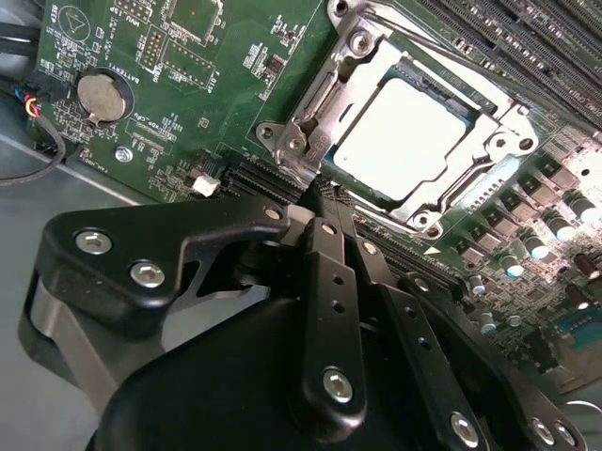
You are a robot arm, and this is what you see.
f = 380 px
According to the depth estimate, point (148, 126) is 16.5 cm from the camera.
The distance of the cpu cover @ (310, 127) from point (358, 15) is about 4.4 cm.
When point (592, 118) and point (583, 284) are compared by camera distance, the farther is point (583, 284).
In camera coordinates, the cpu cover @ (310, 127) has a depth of 15.4 cm.
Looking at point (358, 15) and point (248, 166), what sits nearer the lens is point (358, 15).
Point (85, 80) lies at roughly 14.9 cm from the camera.
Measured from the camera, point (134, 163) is 17.7 cm away.
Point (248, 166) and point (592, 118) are 14.0 cm apart.
